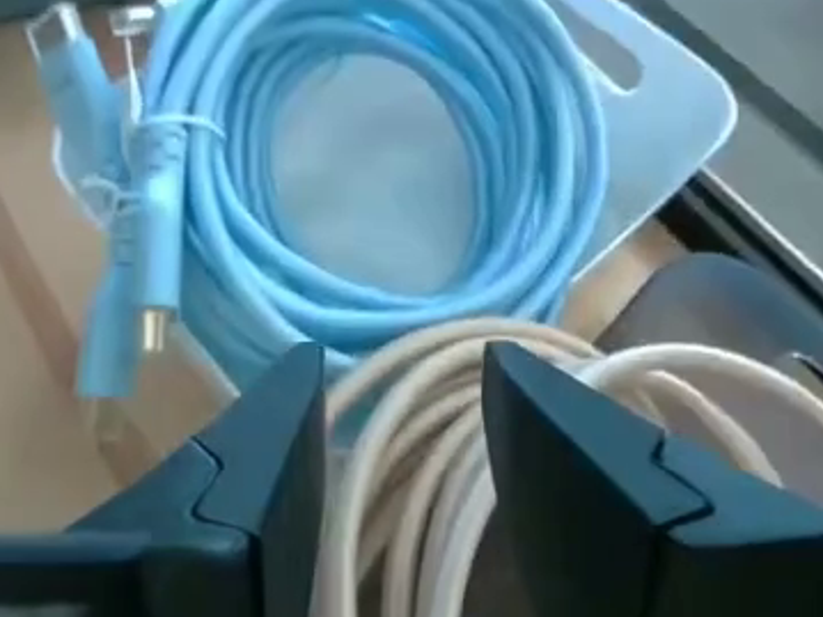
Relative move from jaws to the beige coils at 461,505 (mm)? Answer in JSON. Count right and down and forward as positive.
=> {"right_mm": 14, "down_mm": 54, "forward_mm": 39}
